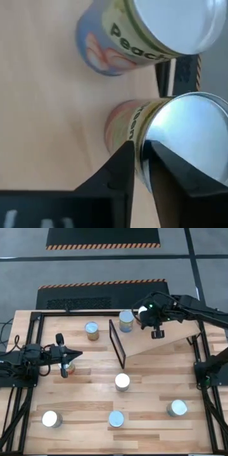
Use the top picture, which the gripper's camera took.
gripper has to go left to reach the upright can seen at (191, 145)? No.
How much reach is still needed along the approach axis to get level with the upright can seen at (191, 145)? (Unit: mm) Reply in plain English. In the gripper's forward direction, the gap from the tips to the upright can seen at (191, 145) measures 11 millimetres.
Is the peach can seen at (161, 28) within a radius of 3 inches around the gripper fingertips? Yes.
